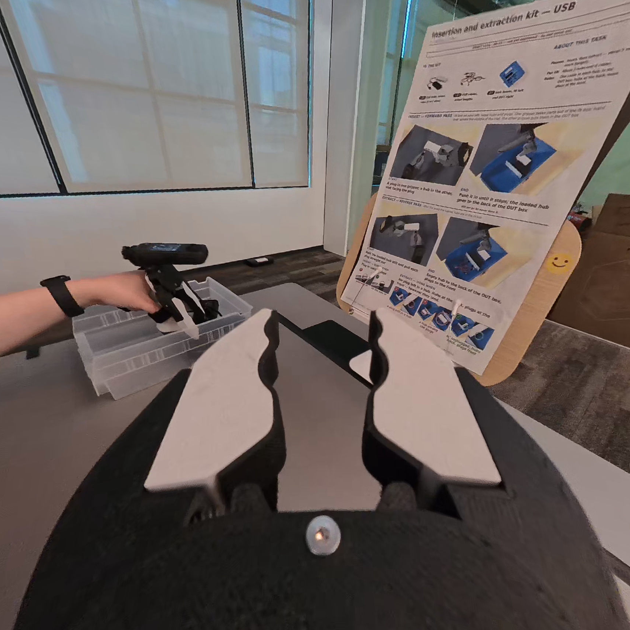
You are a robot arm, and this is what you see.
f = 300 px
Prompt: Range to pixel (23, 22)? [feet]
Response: About 6.4 feet

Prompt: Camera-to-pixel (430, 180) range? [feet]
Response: About 1.5 feet

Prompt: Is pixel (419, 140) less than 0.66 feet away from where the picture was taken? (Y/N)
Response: N

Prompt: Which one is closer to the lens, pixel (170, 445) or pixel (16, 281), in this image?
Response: Pixel (170, 445)

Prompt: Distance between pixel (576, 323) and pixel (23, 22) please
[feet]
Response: About 13.7 feet

